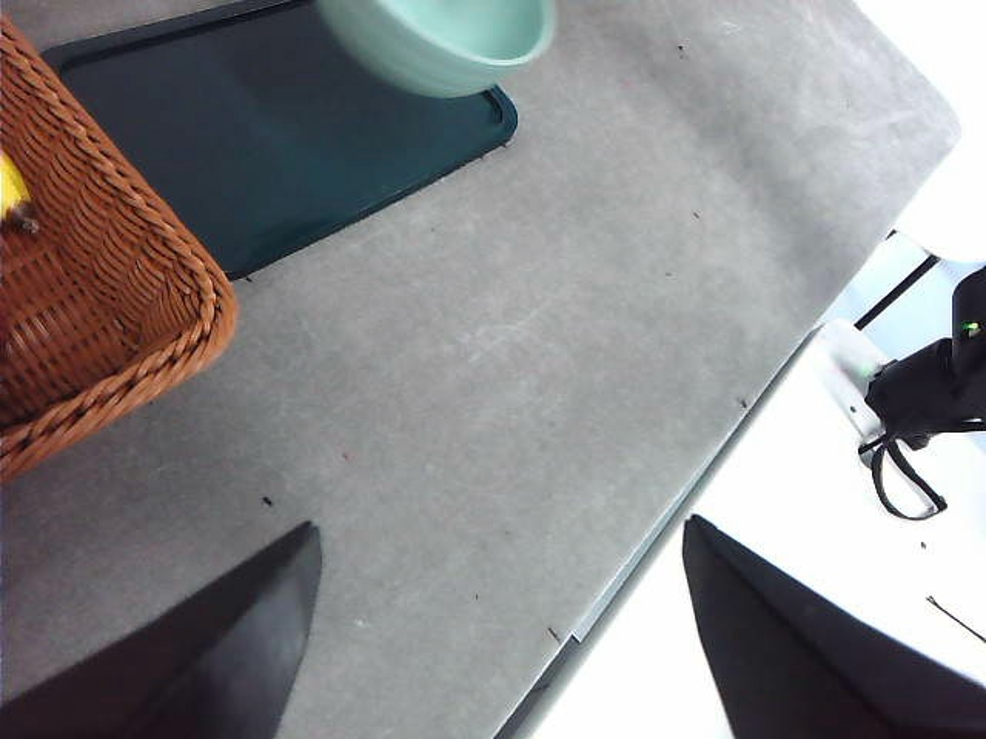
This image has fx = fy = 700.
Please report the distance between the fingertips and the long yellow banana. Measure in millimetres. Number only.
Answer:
293
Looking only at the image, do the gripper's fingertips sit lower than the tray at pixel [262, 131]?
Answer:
Yep.
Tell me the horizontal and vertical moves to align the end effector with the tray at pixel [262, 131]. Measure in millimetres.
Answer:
left 144, up 58
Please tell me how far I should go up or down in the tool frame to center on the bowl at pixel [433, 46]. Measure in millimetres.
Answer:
up 101
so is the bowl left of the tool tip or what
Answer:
Yep.
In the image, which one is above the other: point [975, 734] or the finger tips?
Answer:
The finger tips.
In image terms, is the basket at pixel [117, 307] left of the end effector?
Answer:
Yep.
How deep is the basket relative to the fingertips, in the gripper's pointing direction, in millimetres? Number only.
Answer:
212
